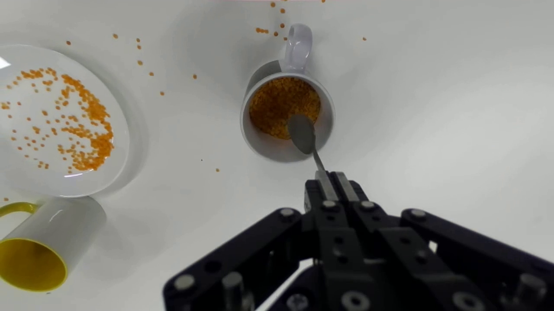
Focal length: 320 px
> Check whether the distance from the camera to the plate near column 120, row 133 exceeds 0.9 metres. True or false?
False
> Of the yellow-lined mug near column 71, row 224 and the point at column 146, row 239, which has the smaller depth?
The yellow-lined mug near column 71, row 224
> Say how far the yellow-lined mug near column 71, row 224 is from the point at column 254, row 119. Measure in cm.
25.9 centimetres
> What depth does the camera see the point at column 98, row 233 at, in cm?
44.9 centimetres
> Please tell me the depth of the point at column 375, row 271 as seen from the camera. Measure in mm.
96 millimetres
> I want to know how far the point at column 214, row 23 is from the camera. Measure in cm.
33.4 centimetres
